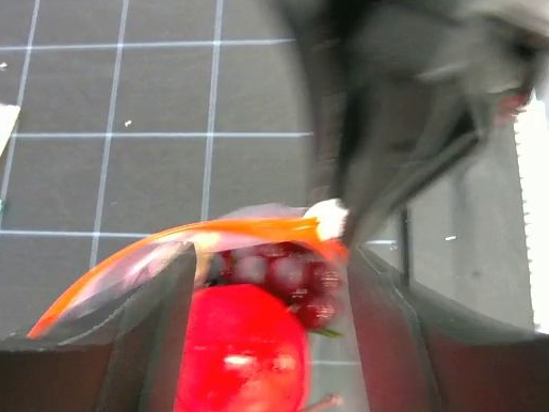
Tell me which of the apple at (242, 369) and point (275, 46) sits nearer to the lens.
Looks like the apple at (242, 369).

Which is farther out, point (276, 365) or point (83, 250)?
My answer is point (83, 250).

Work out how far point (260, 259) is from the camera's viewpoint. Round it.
The depth is 8 in.

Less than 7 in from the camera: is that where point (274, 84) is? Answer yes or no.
no

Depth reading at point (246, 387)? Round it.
7 in or so.

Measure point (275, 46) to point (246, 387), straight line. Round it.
I'd say 14 in.

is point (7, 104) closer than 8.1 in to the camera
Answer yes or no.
no

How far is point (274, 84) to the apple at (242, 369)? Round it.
I get 13 in.

